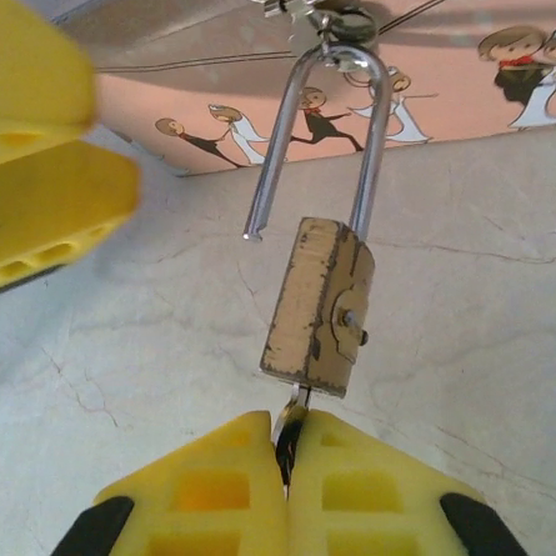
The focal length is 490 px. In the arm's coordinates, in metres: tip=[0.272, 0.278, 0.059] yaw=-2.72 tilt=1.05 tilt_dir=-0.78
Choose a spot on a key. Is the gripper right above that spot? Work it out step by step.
Key: at (292, 410)
Going straight down, the gripper lands at: (382, 462)
Gap right in the picture ≈ 0.006 m (as if seen from straight overhead; perspective puts the point's pixel left of the landing spot)
Gap up in the picture ≈ 0.004 m
Picture right, in the arm's axes = (cos(yaw), sin(yaw)) = (cos(-2.72), sin(-2.72)) = (-0.912, -0.409)
Picture up, in the arm's axes = (-sin(yaw), cos(yaw)) = (0.409, -0.912)
Move = gap right · picture right + gap up · picture up = 0.006 · (-0.912, -0.409) + 0.004 · (0.409, -0.912) = (-0.004, -0.006) m
New position = tip + move = (0.272, 0.278) + (-0.004, -0.006) = (0.268, 0.272) m
Distance to move = √((-0.004)² + (-0.006)²) = 0.007 m
Lined up (within 0.02 m)? 0.007 < 0.02, so yes
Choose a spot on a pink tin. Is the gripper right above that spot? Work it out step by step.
Pink tin: at (484, 95)
Going straight down, the gripper lands at: (382, 462)
Gap right in the picture ≈ 0.047 m
Gap up in the picture ≈ 0.086 m
Picture right, in the arm's axes = (cos(yaw), sin(yaw)) = (cos(-2.72), sin(-2.72)) = (-0.912, -0.409)
Picture up, in the arm's axes = (-sin(yaw), cos(yaw)) = (0.409, -0.912)
Move = gap right · picture right + gap up · picture up = 0.047 · (-0.912, -0.409) + 0.086 · (0.409, -0.912) = (-0.008, -0.098) m
New position = tip + move = (0.272, 0.278) + (-0.008, -0.098) = (0.264, 0.180) m
Distance to move = √((-0.008)² + (-0.098)²) = 0.098 m
Lined up (within 0.02 m)? 0.098 ≥ 0.02, so no
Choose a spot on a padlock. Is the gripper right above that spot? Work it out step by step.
Padlock: at (320, 307)
Going straight down, the gripper lands at: (382, 462)
Gap right in the picture ≈ 0.016 m (as if seen from straight overhead; perspective puts the point's pixel left of the landing spot)
Gap up in the picture ≈ 0.019 m
Picture right, in the arm's axes = (cos(yaw), sin(yaw)) = (cos(-2.72), sin(-2.72)) = (-0.912, -0.409)
Picture up, in the arm's axes = (-sin(yaw), cos(yaw)) = (0.409, -0.912)
Move = gap right · picture right + gap up · picture up = 0.016 · (-0.912, -0.409) + 0.019 · (0.409, -0.912) = (-0.007, -0.024) m
New position = tip + move = (0.272, 0.278) + (-0.007, -0.024) = (0.265, 0.254) m
Distance to move = √((-0.007)² + (-0.024)²) = 0.025 m
Lined up (within 0.02 m)? 0.025 ≥ 0.02, so no
